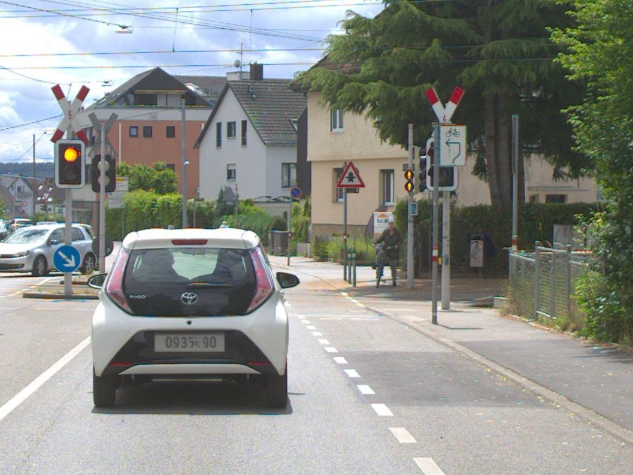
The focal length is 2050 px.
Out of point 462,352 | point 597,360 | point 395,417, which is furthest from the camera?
point 462,352

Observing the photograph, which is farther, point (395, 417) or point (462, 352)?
point (462, 352)

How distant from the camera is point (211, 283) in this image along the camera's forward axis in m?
16.3

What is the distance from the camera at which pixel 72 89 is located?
139ft

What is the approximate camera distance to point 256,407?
17.0 meters

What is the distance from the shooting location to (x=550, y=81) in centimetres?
5020

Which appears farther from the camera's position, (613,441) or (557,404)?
(557,404)

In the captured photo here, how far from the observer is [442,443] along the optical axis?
14.4 m

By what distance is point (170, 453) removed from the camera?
13.4 metres

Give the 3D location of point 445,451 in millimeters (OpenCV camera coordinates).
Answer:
(865, 1431, 13865)

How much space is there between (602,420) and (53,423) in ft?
13.9

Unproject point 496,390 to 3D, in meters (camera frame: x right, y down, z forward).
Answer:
(1.66, 1.41, 19.01)

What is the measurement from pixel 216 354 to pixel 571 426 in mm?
2812

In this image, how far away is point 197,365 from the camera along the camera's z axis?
15953 mm

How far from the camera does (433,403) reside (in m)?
17.4

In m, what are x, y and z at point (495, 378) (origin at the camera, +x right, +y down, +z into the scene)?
(1.79, 1.40, 20.57)

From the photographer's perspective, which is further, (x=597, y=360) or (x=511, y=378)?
(x=597, y=360)

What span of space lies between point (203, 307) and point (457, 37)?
36.5 m

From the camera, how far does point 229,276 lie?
644 inches

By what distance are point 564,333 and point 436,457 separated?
14.7 meters

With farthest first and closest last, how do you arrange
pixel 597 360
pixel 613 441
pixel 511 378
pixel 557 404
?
1. pixel 597 360
2. pixel 511 378
3. pixel 557 404
4. pixel 613 441

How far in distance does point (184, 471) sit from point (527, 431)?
3664 millimetres

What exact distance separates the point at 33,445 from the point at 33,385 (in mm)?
5209
